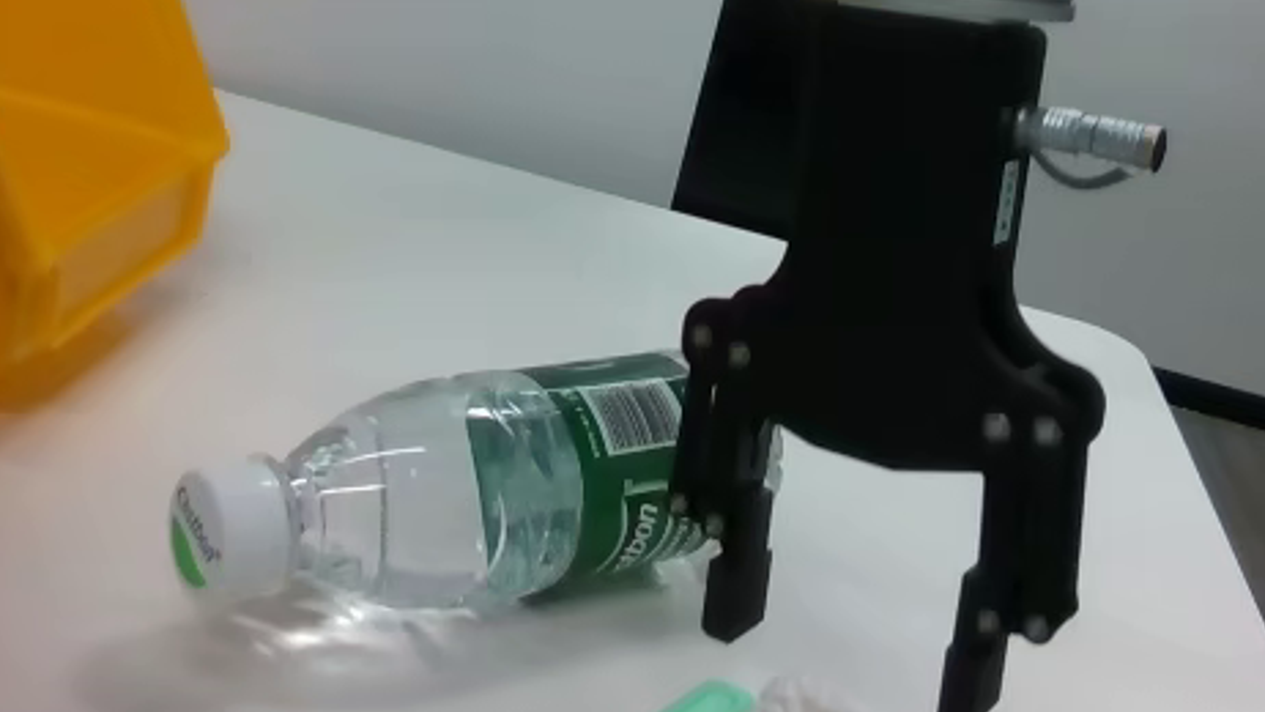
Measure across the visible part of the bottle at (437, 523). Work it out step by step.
Actual size: about 5.7 cm
Opposite edges: (414, 384), (452, 611)
Apparent size = sqrt((452 - 414)^2 + (611 - 384)^2) = 230 px
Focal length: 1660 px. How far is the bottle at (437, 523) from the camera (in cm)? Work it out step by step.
Distance from the camera = focal length * actual size / apparent size = 1660 * 5.7 / 230 = 41.1 cm
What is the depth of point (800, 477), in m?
0.57
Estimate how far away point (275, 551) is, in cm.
38.8
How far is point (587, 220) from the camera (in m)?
0.77
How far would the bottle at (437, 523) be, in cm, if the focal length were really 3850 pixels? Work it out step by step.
Distance from the camera = focal length * actual size / apparent size = 3850 * 5.7 / 230 = 95.4 cm
